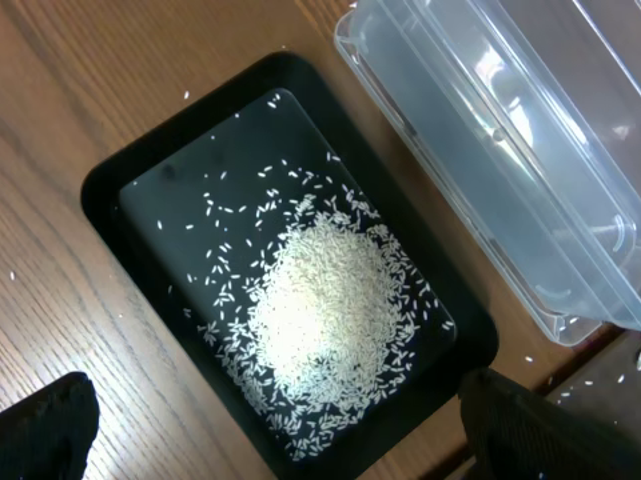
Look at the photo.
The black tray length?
It comes to about 28.7 cm.
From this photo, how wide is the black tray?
The black tray: about 19.9 cm.
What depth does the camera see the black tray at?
Around 32.1 cm.
